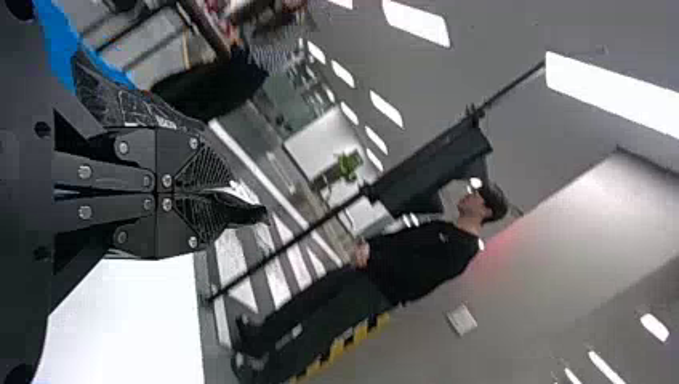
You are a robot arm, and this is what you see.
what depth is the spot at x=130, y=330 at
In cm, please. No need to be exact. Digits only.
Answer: 37
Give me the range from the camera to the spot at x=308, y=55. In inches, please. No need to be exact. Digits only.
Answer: 314
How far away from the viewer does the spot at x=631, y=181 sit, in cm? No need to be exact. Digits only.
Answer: 210
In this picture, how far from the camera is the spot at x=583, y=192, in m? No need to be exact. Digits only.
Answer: 2.20
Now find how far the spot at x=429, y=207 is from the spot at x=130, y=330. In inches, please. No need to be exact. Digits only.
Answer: 73
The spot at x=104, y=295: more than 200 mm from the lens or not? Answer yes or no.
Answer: Yes
